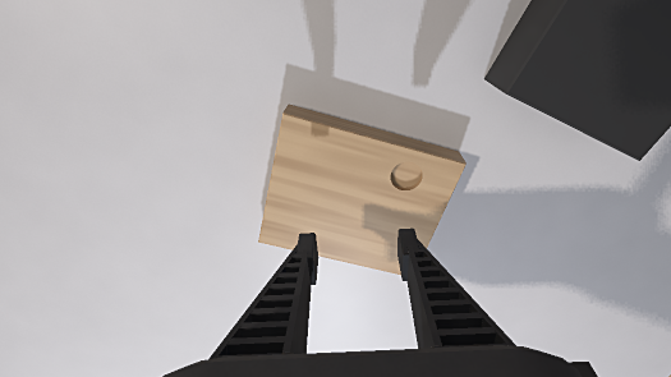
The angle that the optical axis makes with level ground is 63 deg.
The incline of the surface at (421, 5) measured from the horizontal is 0 deg.
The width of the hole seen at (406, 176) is 0.015 m.
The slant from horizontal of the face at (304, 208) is 0 deg.
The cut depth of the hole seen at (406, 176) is 0.003 m.
